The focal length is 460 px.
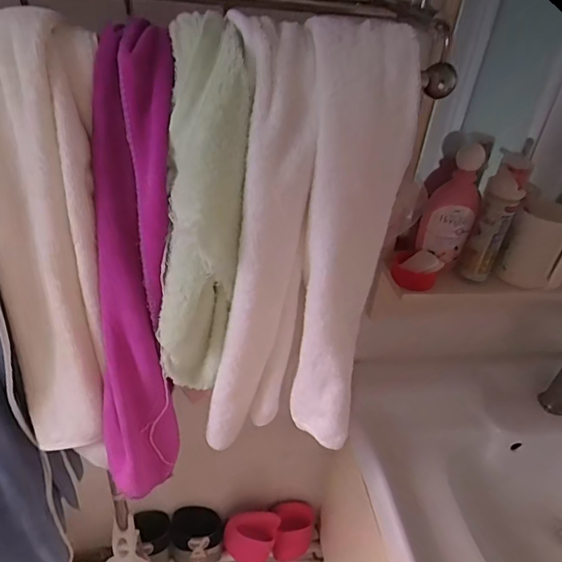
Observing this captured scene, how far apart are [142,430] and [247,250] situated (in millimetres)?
236

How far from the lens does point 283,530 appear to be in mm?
1118

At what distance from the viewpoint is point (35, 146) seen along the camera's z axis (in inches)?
13.96

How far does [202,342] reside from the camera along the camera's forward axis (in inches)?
17.89

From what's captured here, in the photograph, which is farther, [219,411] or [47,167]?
[219,411]

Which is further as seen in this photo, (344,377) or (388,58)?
(344,377)

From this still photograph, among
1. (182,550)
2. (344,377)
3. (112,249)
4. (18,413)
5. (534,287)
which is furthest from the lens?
(182,550)

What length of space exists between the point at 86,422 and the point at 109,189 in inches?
10.60

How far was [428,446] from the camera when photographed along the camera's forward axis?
0.995 m

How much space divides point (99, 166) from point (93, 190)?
0.066 feet

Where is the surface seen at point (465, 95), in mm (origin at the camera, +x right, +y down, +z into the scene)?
(867, -870, 2189)

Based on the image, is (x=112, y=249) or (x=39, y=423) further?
(x=39, y=423)

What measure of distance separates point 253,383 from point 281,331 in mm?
64

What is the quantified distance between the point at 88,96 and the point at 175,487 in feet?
3.107

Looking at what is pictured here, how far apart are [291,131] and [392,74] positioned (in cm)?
9.3

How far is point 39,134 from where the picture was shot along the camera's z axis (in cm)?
34.7

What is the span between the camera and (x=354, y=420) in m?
0.770

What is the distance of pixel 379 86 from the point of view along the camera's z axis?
368 mm

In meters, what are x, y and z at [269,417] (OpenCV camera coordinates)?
(-0.013, 0.150, 0.508)

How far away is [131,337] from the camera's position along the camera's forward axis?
43.1 cm

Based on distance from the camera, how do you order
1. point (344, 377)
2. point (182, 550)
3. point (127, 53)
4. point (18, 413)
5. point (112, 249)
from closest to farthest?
point (127, 53) → point (112, 249) → point (344, 377) → point (18, 413) → point (182, 550)

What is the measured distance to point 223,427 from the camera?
491 mm

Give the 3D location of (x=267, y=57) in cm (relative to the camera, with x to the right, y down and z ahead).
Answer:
(-1.0, -16.9, 35.3)
